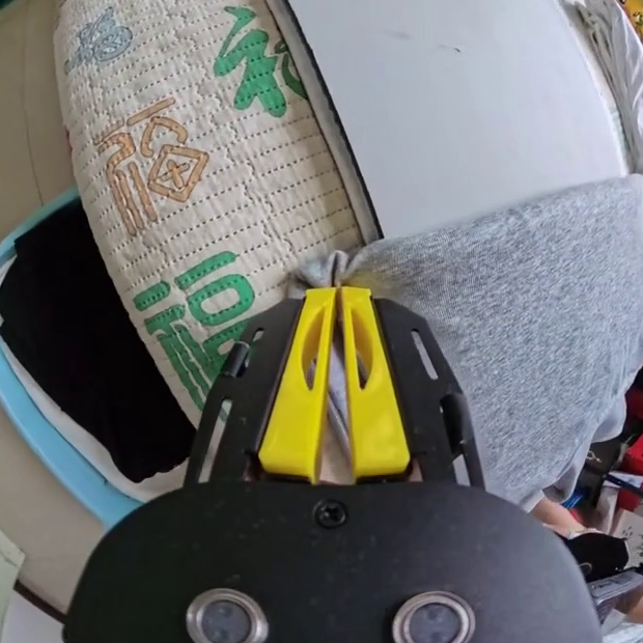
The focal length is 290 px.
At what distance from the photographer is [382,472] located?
0.208 ft

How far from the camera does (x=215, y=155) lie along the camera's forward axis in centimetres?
13.1

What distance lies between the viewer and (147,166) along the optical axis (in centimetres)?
12.7

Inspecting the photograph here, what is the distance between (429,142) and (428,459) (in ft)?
0.561

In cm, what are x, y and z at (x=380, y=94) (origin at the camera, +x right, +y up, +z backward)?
(3.3, 13.2, -13.4)

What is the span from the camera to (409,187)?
5.97 inches

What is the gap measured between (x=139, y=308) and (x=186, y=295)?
3.5 cm

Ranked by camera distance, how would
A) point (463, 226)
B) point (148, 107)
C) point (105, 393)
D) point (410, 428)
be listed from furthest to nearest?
point (105, 393)
point (463, 226)
point (148, 107)
point (410, 428)

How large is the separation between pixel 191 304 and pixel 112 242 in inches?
2.44

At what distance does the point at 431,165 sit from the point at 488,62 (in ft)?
0.395

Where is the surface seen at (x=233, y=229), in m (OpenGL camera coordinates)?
(-0.046, 0.047, -0.143)

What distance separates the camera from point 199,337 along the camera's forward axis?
0.502ft

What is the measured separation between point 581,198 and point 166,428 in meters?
0.479

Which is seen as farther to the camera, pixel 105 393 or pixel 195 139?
pixel 105 393

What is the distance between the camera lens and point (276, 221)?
14.7 centimetres

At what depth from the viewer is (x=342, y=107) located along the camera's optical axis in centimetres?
13.0

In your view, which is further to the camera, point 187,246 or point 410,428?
point 187,246

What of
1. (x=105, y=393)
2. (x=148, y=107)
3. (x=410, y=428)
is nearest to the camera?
(x=410, y=428)

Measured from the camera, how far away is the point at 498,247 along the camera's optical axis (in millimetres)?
172

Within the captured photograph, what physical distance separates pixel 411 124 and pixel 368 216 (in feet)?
0.212

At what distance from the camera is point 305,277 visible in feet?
0.498

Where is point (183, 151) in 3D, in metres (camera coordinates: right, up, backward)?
(-0.076, 0.088, -0.127)

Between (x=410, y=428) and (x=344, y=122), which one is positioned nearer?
(x=410, y=428)
